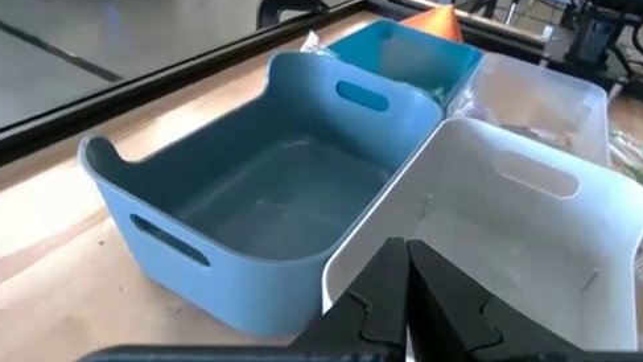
Query: What's the camera's distance to pixel [428, 283]?
Result: 0.078 meters
Query: Out of pixel [155, 341] and pixel [69, 57], which is closer in?
Result: pixel [155, 341]
Query: In terms of depth, which comes first from the camera: pixel [254, 25] or pixel [25, 205]?
Result: pixel [25, 205]
Query: So how far away from us is pixel [468, 229] in this picture?
Result: 0.314 meters
Query: I'm checking: pixel [420, 204] further than 0.2 meters from the camera? (Y/N)
Result: Y
